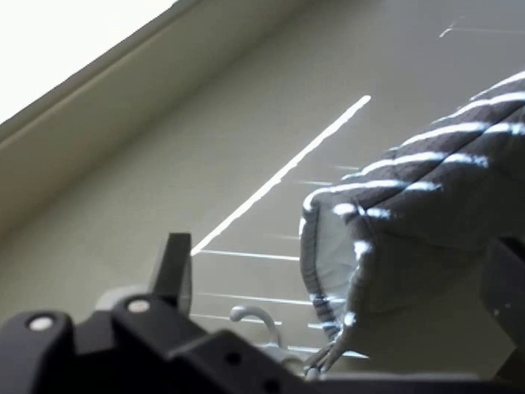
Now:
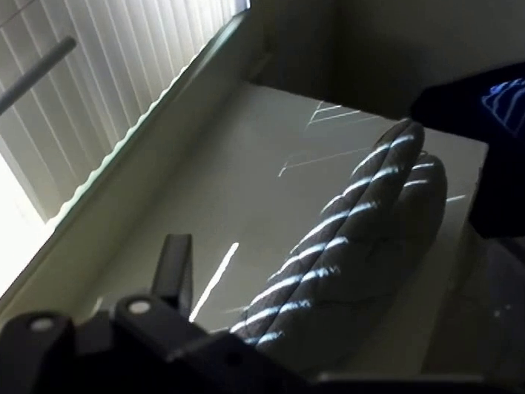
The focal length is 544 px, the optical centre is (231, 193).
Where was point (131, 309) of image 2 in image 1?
on the gripper
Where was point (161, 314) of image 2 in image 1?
on the gripper
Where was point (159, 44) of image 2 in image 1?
out of view
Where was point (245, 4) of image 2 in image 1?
out of view
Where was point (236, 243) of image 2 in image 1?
[368, 98]
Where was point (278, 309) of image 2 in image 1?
[443, 156]
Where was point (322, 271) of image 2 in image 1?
[519, 128]
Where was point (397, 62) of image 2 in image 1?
out of view
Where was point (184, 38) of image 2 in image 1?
out of view
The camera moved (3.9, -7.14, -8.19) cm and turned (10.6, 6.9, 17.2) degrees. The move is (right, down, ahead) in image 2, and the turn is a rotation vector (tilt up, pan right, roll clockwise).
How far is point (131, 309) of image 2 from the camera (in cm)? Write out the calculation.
In image 1: it moves with the camera, so can't triangulate
Depth ≈ 11.4 cm
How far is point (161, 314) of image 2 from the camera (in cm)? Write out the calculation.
In image 1: it moves with the camera, so can't triangulate
Depth ≈ 11.3 cm
